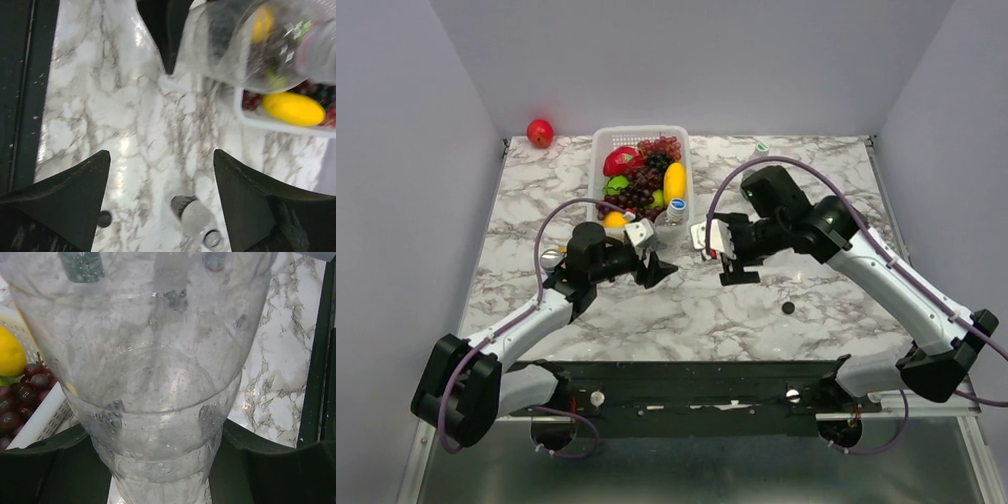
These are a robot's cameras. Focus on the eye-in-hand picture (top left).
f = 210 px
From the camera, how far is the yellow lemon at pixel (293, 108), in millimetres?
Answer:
approximately 375 millimetres
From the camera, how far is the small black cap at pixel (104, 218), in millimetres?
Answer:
approximately 388 millimetres
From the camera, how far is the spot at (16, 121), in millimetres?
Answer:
approximately 337 millimetres
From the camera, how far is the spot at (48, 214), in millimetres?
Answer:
approximately 74 millimetres
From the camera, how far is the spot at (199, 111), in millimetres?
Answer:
approximately 434 millimetres
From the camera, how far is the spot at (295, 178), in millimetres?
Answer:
approximately 555 millimetres
